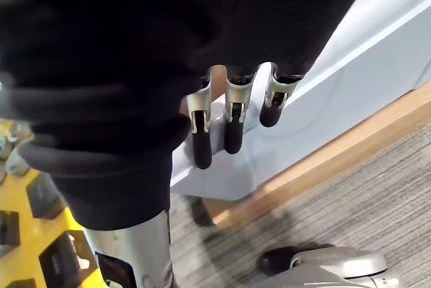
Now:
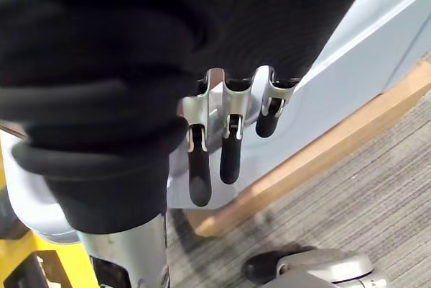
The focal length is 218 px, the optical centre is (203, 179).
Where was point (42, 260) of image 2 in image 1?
[73, 238]
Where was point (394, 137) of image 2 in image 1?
[425, 137]
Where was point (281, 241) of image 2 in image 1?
[299, 237]
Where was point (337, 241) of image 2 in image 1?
[358, 241]
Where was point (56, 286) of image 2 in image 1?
[85, 262]
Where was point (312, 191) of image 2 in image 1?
[334, 189]
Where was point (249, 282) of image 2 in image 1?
[264, 275]
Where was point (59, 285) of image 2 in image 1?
[87, 262]
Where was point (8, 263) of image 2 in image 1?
[43, 240]
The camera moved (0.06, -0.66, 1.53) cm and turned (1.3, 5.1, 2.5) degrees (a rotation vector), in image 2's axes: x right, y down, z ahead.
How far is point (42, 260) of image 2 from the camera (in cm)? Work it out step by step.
Match in image 1: (73, 238)
Lens distortion: small
Without the rotation = (73, 238) rotated by (-1.3, -5.1, -2.5) degrees = (47, 254)
Disparity in y = 254 − 260 = -6 px, too small to triangulate
Depth ≈ 45.0 cm
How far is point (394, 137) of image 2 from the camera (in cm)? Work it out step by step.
Match in image 1: (425, 137)
Lens distortion: small
Without the rotation = (425, 137) rotated by (-1.3, -5.1, -2.5) degrees = (386, 137)
Disparity in x = 386 − 394 = -8 px, too small to triangulate
Depth ≈ 51.7 cm
